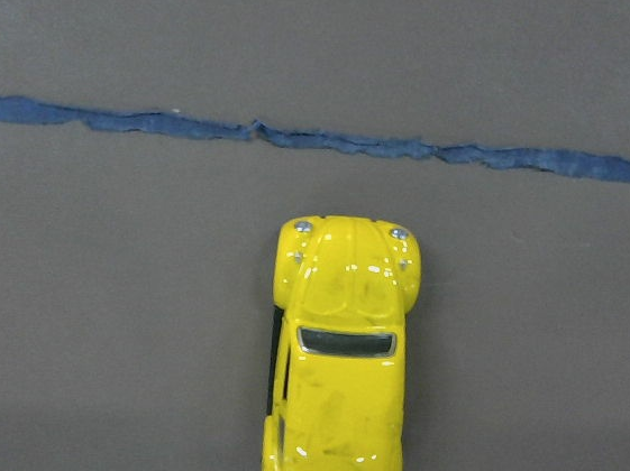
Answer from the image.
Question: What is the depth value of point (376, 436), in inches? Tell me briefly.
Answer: Its depth is about 6.1 inches.

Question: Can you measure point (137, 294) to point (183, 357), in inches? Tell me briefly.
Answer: Somewhere around 1.1 inches.

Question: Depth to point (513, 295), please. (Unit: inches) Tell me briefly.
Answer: It's 7.6 inches away.

